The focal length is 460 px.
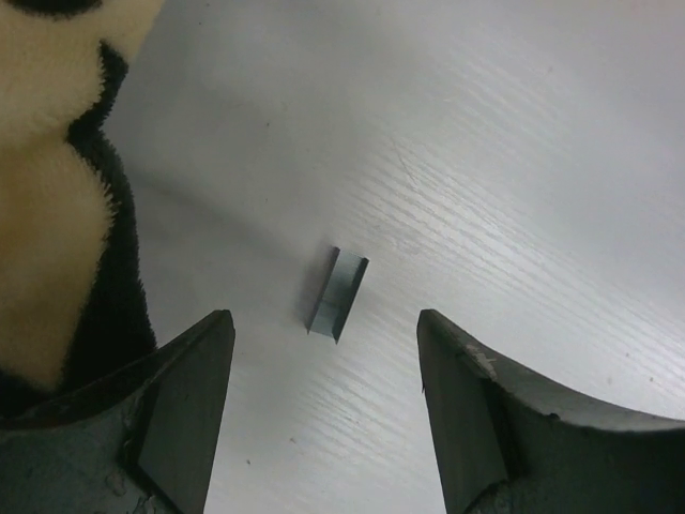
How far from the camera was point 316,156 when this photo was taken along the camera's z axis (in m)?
0.178

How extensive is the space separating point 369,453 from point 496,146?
138 millimetres

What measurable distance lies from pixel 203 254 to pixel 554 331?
15.0 centimetres

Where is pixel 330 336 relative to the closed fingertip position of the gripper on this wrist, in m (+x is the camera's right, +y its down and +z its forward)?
(0.001, 0.013, 0.040)

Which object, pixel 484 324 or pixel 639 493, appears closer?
pixel 639 493

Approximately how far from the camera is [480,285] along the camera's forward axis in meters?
0.193

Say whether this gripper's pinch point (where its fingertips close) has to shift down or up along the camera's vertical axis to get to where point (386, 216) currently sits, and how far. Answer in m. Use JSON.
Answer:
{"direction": "up", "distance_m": 0.035}

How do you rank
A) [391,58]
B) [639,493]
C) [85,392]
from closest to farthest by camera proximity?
1. [639,493]
2. [85,392]
3. [391,58]

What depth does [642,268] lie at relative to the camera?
20.1cm

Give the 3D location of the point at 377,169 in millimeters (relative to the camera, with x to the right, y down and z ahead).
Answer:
(14, -34, 182)

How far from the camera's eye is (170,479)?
88 millimetres

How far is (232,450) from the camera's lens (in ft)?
0.624

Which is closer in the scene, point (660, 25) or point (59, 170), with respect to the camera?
point (59, 170)

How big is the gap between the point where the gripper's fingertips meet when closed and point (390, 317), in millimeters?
49

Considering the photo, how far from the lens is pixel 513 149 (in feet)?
0.614

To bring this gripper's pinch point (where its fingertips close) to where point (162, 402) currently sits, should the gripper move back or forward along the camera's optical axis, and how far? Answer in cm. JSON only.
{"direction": "back", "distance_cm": 6.6}

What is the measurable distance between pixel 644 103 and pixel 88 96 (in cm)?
20.4

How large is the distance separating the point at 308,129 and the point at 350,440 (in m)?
0.129

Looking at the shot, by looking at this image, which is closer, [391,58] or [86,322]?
[86,322]

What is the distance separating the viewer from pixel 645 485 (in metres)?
0.048

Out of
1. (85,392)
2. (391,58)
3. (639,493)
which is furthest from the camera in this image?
(391,58)

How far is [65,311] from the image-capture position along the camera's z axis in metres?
0.086

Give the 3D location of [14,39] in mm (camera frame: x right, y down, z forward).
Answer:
(-50, -34, 69)

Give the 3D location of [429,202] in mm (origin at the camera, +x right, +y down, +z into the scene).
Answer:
(35, -22, 186)

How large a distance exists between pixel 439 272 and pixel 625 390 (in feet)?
0.341

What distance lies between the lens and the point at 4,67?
0.069 metres
